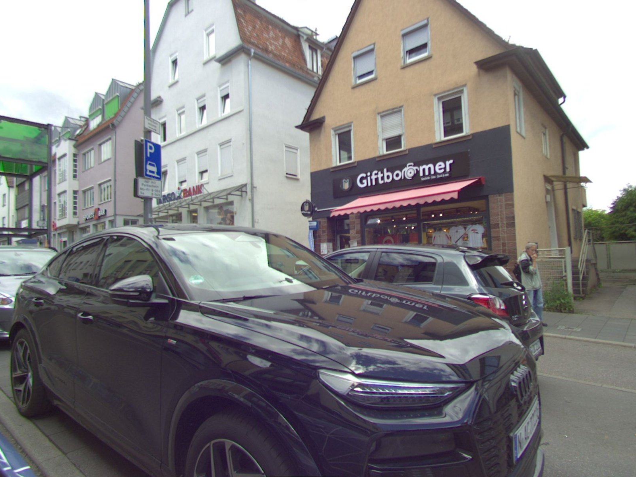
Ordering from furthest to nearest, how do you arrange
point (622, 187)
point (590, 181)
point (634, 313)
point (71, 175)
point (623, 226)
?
point (71, 175) > point (622, 187) > point (623, 226) > point (590, 181) > point (634, 313)

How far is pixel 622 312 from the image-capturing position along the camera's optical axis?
393 inches

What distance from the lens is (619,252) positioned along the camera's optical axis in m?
17.9

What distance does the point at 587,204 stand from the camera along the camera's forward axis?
21.5 metres

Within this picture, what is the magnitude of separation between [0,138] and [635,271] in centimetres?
2602

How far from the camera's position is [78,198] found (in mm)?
32069

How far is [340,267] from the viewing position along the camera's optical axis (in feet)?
10.9

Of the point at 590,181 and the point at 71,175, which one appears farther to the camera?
the point at 71,175

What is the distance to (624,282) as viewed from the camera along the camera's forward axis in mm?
16425

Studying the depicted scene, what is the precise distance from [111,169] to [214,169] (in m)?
12.8

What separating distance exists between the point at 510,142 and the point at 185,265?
9.80m

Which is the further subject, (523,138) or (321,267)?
(523,138)

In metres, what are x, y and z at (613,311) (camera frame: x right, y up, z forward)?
(7.23, -1.74, 10.00)

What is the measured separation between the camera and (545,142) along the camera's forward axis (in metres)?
14.9

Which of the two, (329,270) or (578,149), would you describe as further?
(578,149)

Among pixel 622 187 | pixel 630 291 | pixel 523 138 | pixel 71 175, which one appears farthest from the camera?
pixel 71 175

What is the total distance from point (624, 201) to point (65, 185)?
39.1 metres

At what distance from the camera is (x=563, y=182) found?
16.5m

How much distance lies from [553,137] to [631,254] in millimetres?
6595

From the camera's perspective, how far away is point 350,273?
3.23 m

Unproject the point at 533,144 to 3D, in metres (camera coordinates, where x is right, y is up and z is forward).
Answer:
(6.89, 2.92, 12.99)

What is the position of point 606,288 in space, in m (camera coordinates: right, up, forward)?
(9.78, -1.65, 13.85)

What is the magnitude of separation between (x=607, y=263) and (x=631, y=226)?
5.44 m
